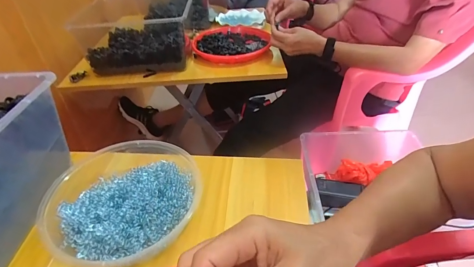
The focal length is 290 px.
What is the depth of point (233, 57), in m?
0.841
